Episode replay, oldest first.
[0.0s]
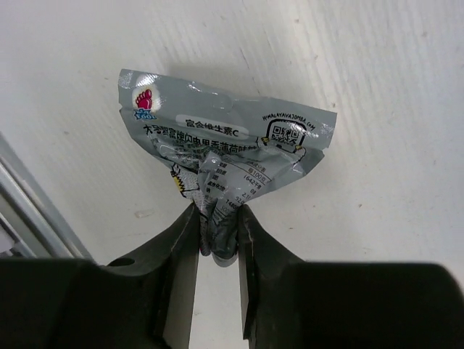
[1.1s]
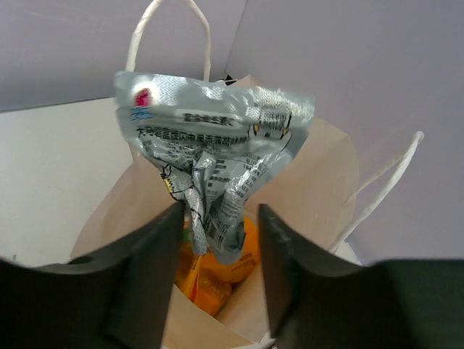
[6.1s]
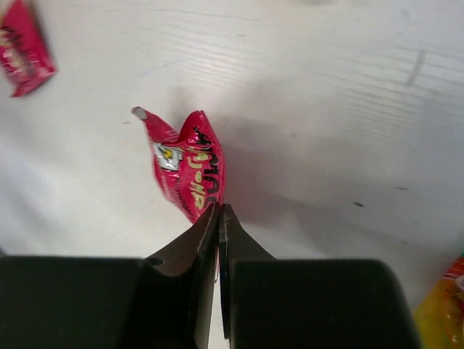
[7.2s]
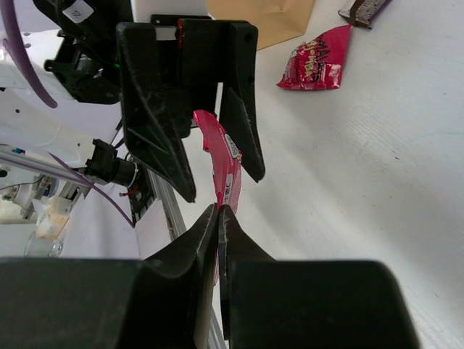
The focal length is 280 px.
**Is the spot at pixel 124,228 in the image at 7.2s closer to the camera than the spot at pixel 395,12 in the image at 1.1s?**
Nope.

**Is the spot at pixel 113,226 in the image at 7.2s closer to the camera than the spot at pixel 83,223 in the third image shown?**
Nope.

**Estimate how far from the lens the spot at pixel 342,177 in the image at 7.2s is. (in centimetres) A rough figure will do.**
Approx. 31 cm.

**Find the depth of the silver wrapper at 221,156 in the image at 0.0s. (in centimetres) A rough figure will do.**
Approx. 13 cm.

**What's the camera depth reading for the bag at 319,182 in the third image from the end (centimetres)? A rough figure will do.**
Approx. 29 cm.

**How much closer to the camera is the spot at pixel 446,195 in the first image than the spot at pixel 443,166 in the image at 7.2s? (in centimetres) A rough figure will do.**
9 cm.

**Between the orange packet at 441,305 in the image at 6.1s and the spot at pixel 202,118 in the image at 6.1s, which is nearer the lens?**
The orange packet at 441,305 in the image at 6.1s.

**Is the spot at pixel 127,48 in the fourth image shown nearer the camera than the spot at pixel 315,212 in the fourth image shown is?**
Yep.

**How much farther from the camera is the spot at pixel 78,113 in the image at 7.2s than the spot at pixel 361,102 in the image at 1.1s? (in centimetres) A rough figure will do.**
44 cm.

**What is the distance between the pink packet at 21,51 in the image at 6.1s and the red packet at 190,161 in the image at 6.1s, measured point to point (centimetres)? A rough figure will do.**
Approx. 27 cm.

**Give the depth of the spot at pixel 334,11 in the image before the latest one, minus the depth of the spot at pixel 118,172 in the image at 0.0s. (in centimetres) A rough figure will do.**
-3 cm.

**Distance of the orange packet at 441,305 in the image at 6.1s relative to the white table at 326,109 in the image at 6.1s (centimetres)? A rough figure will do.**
Approx. 10 cm.

